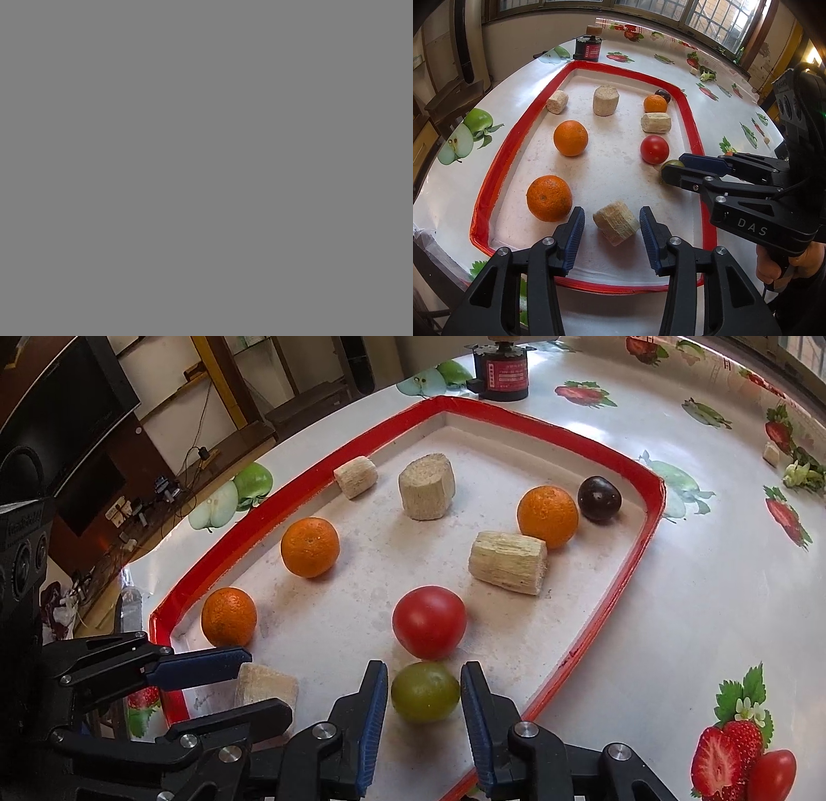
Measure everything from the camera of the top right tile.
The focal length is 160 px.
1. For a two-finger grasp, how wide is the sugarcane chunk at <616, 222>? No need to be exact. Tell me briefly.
Around 3 cm, I'd say.
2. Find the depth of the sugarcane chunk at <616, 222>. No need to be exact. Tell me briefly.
Roughly 11 cm.
